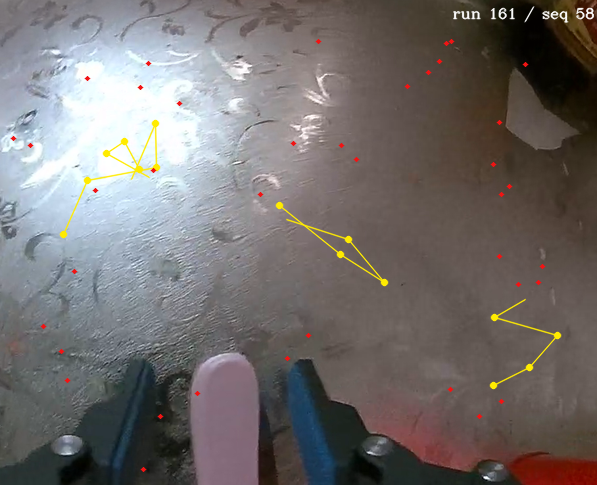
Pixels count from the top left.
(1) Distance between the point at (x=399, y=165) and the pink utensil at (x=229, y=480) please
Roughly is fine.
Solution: The distance is about 15cm.
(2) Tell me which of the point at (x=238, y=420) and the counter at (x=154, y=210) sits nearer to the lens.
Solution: The point at (x=238, y=420) is nearer the lens.
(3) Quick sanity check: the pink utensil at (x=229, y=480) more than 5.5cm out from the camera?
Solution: Yes
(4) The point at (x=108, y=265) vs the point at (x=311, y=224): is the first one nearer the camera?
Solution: Yes
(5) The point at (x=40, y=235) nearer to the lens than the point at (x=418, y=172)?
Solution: Yes
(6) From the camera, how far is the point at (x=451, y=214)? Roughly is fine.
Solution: The depth is 18cm.
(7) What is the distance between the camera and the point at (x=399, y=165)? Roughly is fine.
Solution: About 18cm from the camera.
